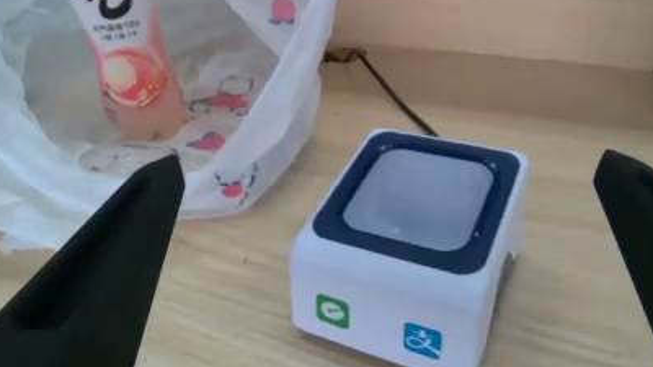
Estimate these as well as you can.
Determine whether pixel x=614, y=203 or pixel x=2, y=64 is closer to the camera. pixel x=614, y=203
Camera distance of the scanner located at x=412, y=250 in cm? 25.1 centimetres
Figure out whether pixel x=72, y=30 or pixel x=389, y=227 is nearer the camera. pixel x=389, y=227
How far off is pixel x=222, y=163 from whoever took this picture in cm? 35.2 centimetres
